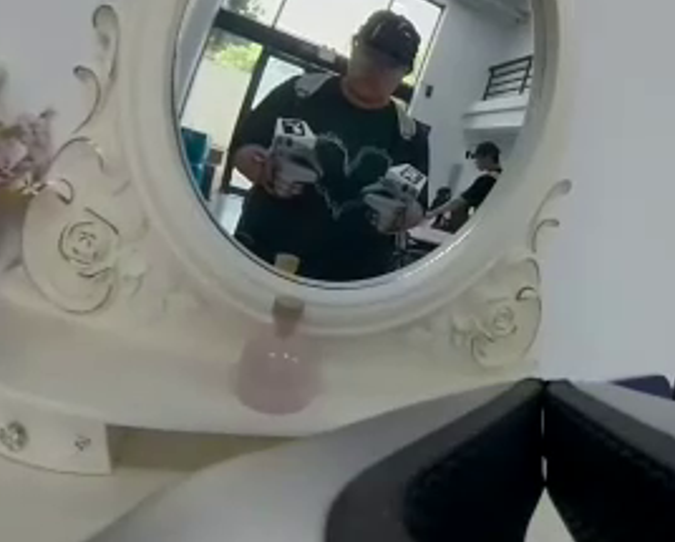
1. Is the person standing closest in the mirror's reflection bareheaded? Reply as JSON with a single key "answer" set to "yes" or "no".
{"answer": "no"}
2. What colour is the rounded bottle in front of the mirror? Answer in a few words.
Pale pink
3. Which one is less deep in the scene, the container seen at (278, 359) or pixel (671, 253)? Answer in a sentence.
Comparing the container seen at (278, 359) and pixel (671, 253), the smaller distance from the camera belongs to the container seen at (278, 359).
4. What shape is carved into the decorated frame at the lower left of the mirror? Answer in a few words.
A rose with curling scrolls
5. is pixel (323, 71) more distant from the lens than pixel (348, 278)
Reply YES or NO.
NO.
